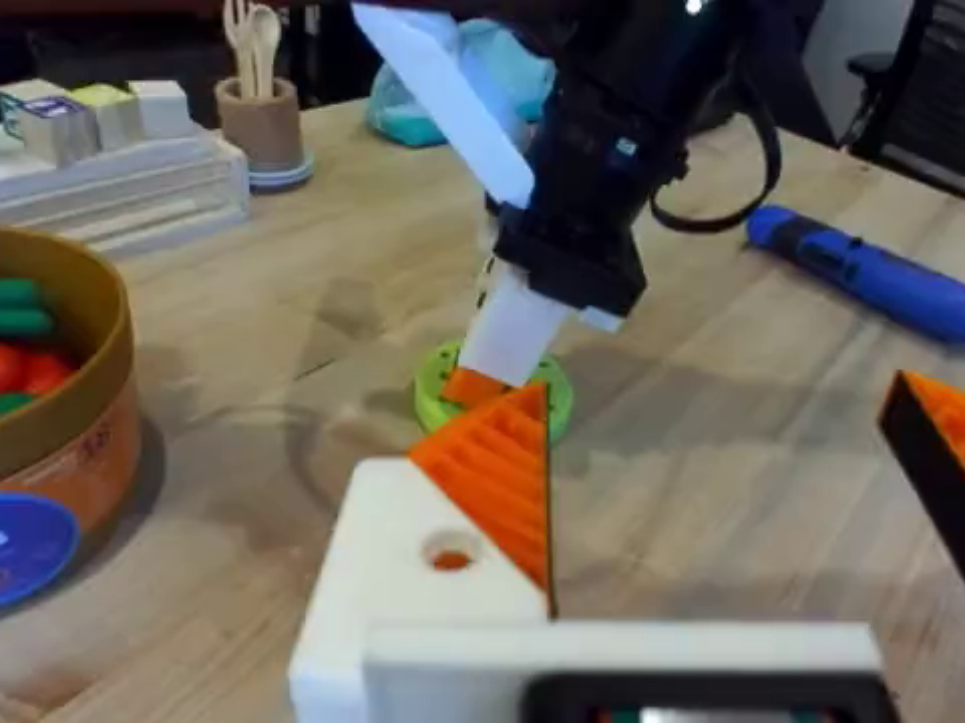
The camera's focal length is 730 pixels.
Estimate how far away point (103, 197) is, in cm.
46.6
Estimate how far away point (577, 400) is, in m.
0.439
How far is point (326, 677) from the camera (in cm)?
8.9
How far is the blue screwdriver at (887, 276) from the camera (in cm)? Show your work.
Real span ≈ 4.4 cm
Endpoints: (874, 308), (897, 255)
Span in pixels = √((897 - 874)² + (308 - 255)²) = 58 px
Depth = focal length · real span / span in pixels = 730 · 4.4 / 58 = 55.4 cm
